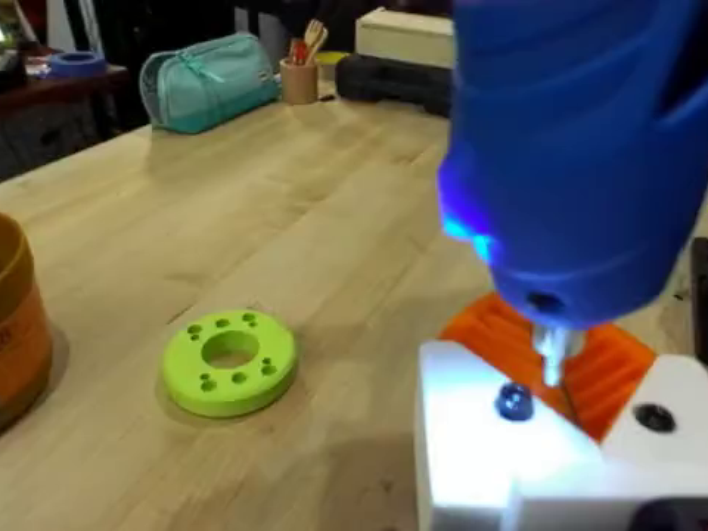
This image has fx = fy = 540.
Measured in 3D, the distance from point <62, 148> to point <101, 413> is 244 cm.
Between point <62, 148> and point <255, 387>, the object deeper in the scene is point <62, 148>.
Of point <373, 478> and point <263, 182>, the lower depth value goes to point <373, 478>.
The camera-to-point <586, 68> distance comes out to 7 cm.
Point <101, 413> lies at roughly 35 cm from the camera.
